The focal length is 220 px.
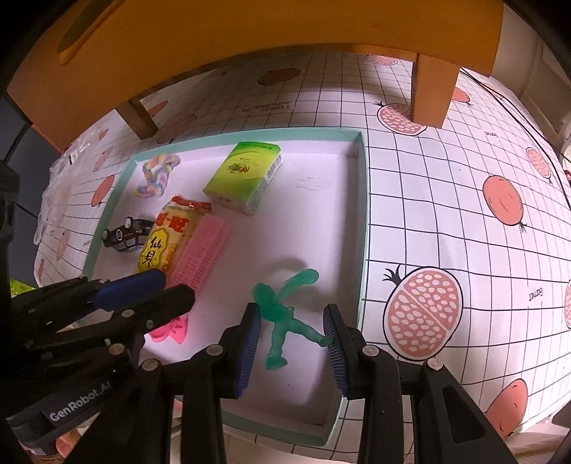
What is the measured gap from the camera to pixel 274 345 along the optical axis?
11.4cm

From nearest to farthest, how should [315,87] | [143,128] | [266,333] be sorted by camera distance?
[266,333] < [315,87] < [143,128]

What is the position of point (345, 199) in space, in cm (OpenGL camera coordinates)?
(4.6, 4.2, -17.1)

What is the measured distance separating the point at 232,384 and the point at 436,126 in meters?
0.297

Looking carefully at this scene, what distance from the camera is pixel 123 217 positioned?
8.71 inches

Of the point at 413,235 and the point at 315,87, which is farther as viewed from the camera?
the point at 315,87

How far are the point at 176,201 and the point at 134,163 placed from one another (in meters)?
0.148

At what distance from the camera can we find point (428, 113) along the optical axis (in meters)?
0.171

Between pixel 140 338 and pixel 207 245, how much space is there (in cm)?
8.7

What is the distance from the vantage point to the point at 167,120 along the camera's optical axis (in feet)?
0.978

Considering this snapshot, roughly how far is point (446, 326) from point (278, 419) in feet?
0.455

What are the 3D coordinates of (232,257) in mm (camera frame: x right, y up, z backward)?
(-46, -5, -172)

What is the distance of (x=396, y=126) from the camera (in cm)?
19.3

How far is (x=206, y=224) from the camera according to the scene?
16.0 centimetres

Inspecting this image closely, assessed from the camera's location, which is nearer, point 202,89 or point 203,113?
point 203,113

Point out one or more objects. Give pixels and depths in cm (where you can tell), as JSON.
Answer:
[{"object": "pink brush", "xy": [202, 250], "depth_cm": 15.1}, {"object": "orange wooden stand", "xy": [250, 39]}]

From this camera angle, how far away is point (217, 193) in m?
0.170

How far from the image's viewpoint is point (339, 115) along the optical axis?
21.2 cm
